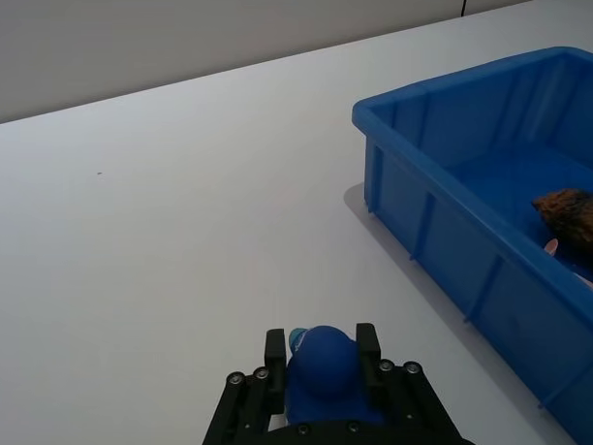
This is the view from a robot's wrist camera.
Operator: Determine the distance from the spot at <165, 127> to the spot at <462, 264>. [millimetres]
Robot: 265 mm
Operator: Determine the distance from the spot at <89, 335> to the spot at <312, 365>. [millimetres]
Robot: 118 mm
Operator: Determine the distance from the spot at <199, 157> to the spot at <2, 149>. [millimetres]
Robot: 165 mm
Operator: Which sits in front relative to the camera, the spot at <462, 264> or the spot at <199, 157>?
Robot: The spot at <462, 264>
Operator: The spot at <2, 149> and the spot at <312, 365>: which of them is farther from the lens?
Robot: The spot at <2, 149>
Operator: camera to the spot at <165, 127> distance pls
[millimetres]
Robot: 330 mm
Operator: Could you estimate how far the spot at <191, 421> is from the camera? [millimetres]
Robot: 169 mm
